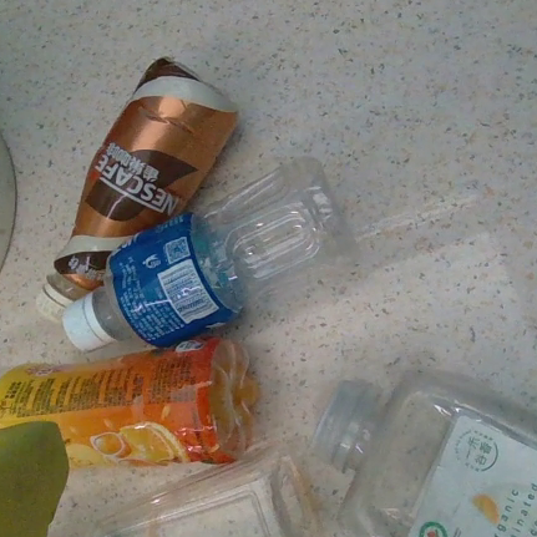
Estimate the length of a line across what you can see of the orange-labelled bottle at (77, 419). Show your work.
Actual size ≈ 4.9 cm
Endpoints: (75, 364), (79, 465)
Apparent size = √((79 − 75)² + (465 − 364)²) = 101 px
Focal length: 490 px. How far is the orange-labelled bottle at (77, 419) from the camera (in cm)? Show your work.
Distance from the camera = focal length × actual size ÷ apparent size = 490 × 4.9 ÷ 101 = 23.8 cm
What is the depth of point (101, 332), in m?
0.260
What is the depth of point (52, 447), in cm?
8.9
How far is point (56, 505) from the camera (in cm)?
9.2
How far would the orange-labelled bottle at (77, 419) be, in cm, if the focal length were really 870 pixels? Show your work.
Distance from the camera = focal length × actual size ÷ apparent size = 870 × 4.9 ÷ 101 = 42.2 cm
